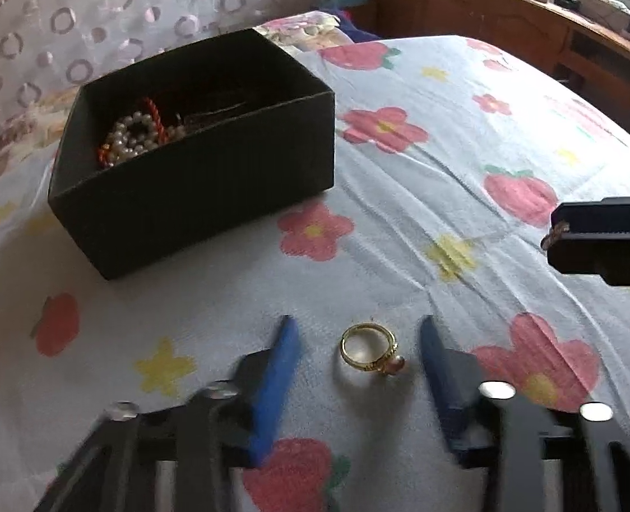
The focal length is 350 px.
1. The spot at pixel x=603, y=12 and the spot at pixel x=430, y=21: distance in mm? Return JSON.
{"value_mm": 822}
2. Quick check: how far is the spot at pixel x=149, y=336 from the spot at pixel x=240, y=242 in mm? Return JSON.
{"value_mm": 61}
3. I'd like the distance from the camera to the spot at pixel x=330, y=257. In mm, please. Return JSON.
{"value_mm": 153}
4. which is nearer, the spot at pixel x=240, y=242 or the spot at pixel x=603, y=12
Return JSON.
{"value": "spot at pixel x=240, y=242"}
5. Estimate the camera's range to the spot at pixel x=149, y=336. In mm, please. Return JSON.
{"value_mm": 133}
6. Give me the range from the camera to the spot at pixel x=468, y=27. In mm, please. Return JSON.
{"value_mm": 1112}
7. the depth at the spot at pixel x=430, y=21 in mm? Return JSON.
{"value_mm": 1260}
